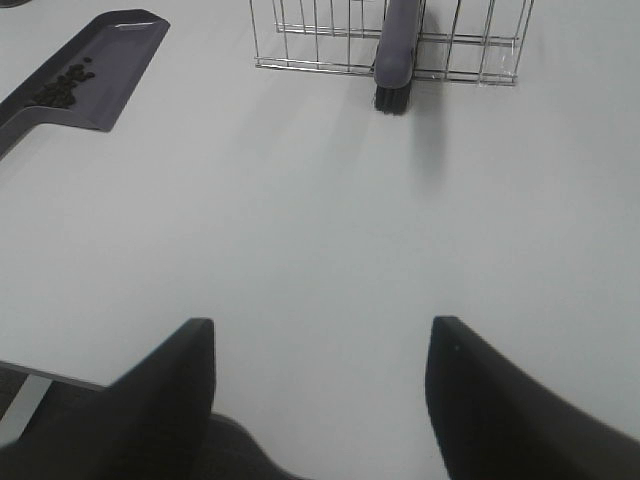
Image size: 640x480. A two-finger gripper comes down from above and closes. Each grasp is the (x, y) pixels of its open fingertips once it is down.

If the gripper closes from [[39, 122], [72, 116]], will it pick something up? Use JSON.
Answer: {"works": false, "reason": "finger_hits_object"}

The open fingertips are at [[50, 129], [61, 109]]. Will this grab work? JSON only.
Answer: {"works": true}

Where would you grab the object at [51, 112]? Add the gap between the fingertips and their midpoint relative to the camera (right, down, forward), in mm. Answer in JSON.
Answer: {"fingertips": [[34, 132], [48, 105]], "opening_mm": 45, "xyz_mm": [-298, -111, 540]}

